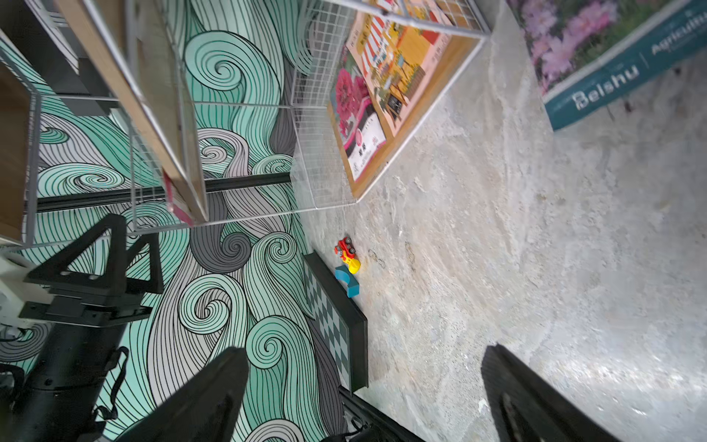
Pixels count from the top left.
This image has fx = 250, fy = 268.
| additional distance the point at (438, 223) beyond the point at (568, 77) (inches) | 5 |
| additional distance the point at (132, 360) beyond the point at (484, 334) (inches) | 16 |
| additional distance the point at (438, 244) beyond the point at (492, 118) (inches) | 3 |
